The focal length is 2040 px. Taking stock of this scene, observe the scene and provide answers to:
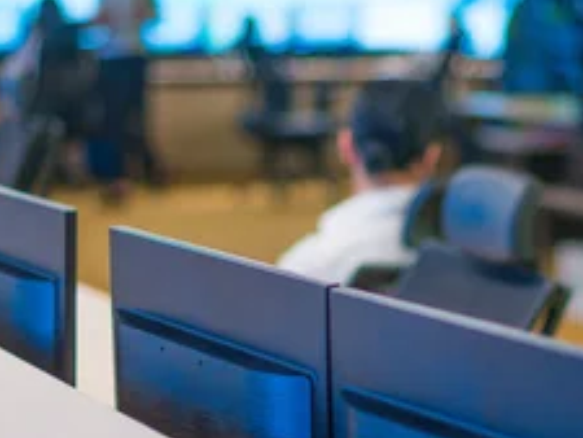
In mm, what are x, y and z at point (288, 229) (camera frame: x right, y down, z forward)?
(-13, 57, 11164)

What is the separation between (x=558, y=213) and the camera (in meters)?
9.26

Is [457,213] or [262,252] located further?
[262,252]

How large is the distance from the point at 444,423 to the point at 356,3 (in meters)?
13.3

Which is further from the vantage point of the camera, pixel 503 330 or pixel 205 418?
pixel 205 418

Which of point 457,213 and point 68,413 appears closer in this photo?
point 68,413

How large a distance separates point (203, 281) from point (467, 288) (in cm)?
157

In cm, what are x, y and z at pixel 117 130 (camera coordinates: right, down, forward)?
(-107, -54, 1273)

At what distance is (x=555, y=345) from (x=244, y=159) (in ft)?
43.5

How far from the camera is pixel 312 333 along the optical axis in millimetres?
1677

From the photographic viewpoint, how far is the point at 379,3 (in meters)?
15.0

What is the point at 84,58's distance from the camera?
485 inches

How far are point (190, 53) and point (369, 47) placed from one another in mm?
1423

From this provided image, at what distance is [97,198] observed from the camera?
12.9m

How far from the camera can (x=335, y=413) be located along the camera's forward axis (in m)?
1.66

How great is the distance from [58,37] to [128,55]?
83 cm

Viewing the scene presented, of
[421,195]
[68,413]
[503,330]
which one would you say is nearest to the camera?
[503,330]

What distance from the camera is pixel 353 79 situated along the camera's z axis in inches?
555

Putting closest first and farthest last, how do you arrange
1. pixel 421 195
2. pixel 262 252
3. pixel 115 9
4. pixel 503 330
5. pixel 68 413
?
1. pixel 503 330
2. pixel 68 413
3. pixel 421 195
4. pixel 262 252
5. pixel 115 9

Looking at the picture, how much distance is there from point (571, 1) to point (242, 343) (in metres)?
7.88

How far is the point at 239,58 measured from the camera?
13.8 meters

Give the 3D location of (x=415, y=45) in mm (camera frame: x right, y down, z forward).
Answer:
(918, -1281, 15079)

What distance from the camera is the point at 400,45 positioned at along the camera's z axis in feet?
49.2
